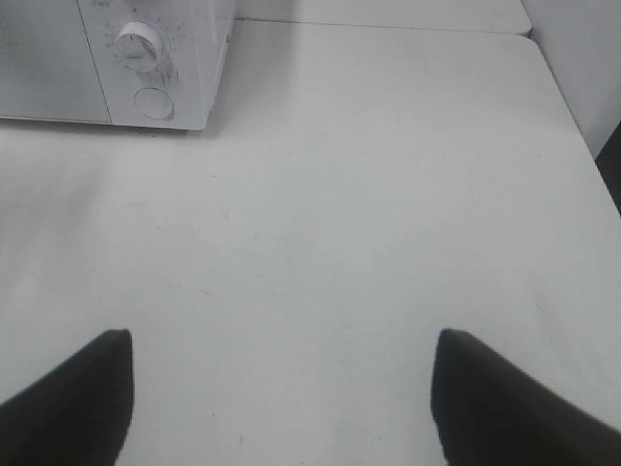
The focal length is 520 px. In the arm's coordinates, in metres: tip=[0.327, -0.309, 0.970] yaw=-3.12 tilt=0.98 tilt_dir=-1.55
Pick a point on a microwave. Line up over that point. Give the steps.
Microwave: pixel (103, 62)
Where the gripper would land: below the picture
Gap right in the picture: about -0.154 m
Gap up in the picture: about 0.345 m
Picture right, in the arm's axes = (cos(yaw), sin(yaw)) = (cos(-3.12), sin(-3.12)) = (-1.000, -0.022)
Picture up, in the arm's axes = (-sin(yaw), cos(yaw)) = (0.022, -1.000)
Move = gap right * picture right + gap up * picture up = -0.154 * (-1.000, -0.022) + 0.345 * (0.022, -1.000) = (0.162, -0.342) m
Goal = tip + move = (0.327, -0.309) + (0.162, -0.342) = (0.489, -0.651) m
Distance to move = sqrt(0.162^2 + (-0.342)^2) = 0.378 m
Lined up before the move (within 0.02 m)? 0.378 >= 0.02, so no
